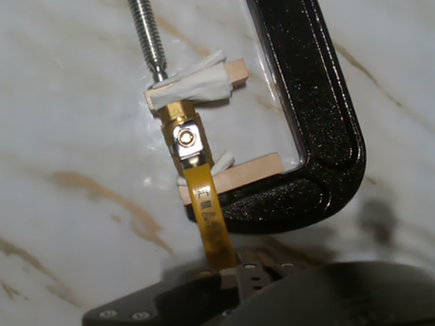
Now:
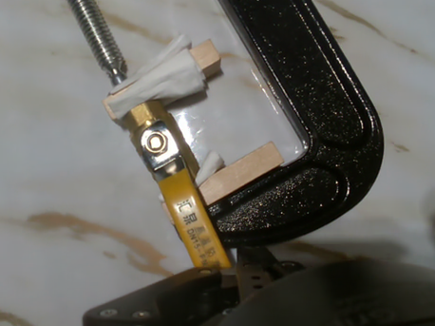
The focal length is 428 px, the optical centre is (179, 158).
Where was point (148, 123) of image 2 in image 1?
[179, 119]
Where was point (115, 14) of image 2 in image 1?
[163, 18]
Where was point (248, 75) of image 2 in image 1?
[263, 94]
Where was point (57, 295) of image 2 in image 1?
[67, 242]
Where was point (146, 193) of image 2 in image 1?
[158, 174]
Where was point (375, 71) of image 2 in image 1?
[366, 114]
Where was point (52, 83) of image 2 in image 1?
[97, 63]
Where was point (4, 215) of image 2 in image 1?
[34, 167]
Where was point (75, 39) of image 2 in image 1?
[124, 30]
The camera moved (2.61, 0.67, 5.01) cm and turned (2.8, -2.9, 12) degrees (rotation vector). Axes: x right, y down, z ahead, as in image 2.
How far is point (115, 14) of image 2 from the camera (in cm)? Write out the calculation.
Match in image 1: (163, 18)
Lens distortion: small
Corrected for the turn = (163, 18) rotated by (-2.8, 2.9, -12) degrees = (158, 45)
Parallax in x = 158 - 115 = 43 px
Pixels from centre = 158 - 179 = -21 px
Depth = (focal length × move right - pixels from centre × move ahead) / parallax = (428 × 2.61 - (-21) × 5.01) / 43 = (1117.08 - (-105.21)) / 43 = 1222.29 / 43 = 28.4 cm
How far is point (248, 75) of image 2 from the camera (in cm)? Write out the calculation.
Match in image 1: (263, 94)
Lens distortion: small
Corrected for the turn = (263, 94) rotated by (-2.8, 2.9, -12) degrees = (272, 96)
Parallax in x = 272 - 248 = 24 px
Pixels from centre = 272 - 179 = 93 px
Depth = (focal length × move right - pixels from centre × move ahead) / parallax = (428 × 2.61 - 93 × 5.01) / 24 = (1117.08 - 465.93) / 24 = 651.15 / 24 = 27.1 cm
